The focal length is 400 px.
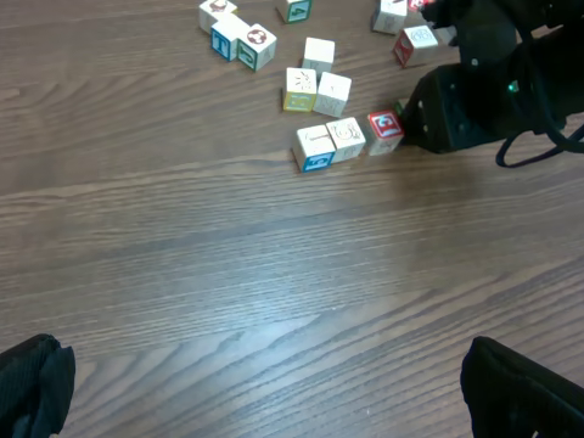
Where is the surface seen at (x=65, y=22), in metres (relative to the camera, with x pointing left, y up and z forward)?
(0.254, 0.221, 0.417)

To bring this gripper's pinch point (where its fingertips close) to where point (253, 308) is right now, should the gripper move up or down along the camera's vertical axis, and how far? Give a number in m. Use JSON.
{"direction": "down", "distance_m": 0.041}

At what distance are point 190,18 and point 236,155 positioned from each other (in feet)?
0.627

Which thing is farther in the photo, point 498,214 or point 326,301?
point 498,214

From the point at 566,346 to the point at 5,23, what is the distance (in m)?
0.644

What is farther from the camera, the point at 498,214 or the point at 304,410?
the point at 498,214

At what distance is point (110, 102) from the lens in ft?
1.267

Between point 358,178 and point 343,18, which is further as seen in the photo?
point 343,18

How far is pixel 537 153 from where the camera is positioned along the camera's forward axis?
44.9 centimetres

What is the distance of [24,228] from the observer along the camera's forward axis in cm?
32.3

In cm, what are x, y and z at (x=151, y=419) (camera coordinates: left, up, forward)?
(10.6, -15.1, 28.6)

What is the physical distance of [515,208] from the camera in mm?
416

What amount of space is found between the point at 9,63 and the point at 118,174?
0.182 meters

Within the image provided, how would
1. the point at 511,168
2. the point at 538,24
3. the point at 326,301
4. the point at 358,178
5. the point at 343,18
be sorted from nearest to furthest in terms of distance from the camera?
1. the point at 538,24
2. the point at 326,301
3. the point at 358,178
4. the point at 511,168
5. the point at 343,18

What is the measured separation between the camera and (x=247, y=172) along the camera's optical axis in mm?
381

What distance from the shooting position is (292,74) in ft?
1.309

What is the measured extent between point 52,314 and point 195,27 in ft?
1.117

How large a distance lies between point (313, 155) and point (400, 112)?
0.333 feet

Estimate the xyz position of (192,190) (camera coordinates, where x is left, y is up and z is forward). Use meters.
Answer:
(0.093, 0.027, 0.364)

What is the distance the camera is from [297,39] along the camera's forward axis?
0.460m

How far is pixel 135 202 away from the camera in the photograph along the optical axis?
35.0 cm

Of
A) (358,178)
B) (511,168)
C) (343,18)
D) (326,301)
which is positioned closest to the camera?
(326,301)

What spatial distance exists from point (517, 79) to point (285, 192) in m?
0.199

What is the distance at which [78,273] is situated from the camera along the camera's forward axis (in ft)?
1.039

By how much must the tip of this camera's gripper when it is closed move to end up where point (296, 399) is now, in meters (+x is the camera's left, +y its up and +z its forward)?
(-0.013, -0.108, 0.216)

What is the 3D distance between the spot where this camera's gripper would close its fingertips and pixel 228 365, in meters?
0.235

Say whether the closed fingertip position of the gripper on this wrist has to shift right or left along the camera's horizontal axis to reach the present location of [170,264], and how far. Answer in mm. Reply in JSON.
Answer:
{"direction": "left", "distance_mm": 95}
